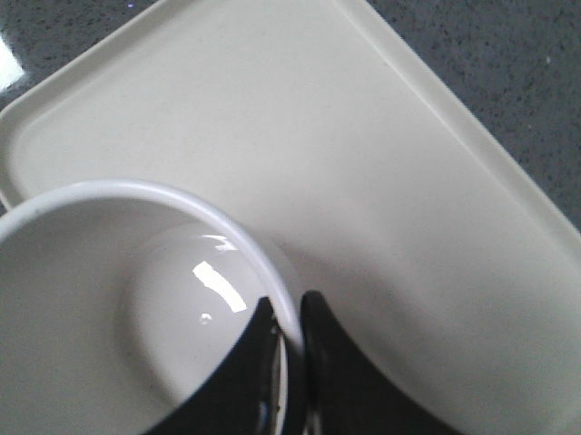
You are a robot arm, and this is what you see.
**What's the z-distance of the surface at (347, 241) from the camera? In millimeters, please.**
About 232mm

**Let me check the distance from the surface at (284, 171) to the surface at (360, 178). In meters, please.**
About 0.041m

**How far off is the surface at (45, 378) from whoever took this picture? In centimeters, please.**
About 14.0cm

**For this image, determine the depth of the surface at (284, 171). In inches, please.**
About 9.5in

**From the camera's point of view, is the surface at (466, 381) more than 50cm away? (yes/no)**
No

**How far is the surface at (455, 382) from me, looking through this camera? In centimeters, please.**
About 21.8cm

